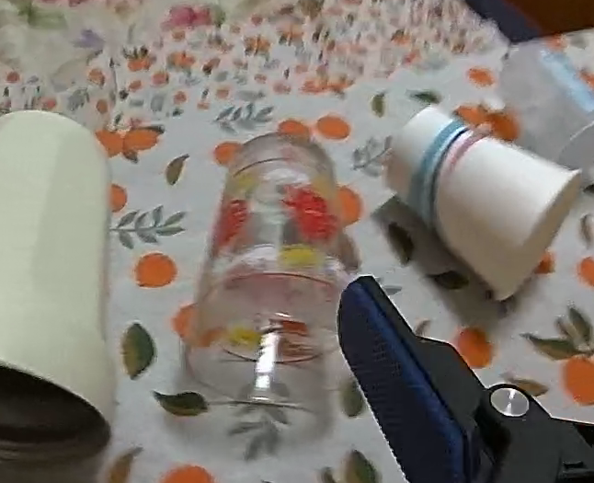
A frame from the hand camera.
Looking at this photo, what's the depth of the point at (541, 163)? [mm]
244

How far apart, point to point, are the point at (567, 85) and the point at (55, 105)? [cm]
59.3

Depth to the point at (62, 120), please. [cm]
22.6

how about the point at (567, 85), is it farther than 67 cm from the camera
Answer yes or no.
No.

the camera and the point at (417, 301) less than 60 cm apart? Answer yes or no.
Yes.

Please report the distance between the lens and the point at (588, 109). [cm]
29.2

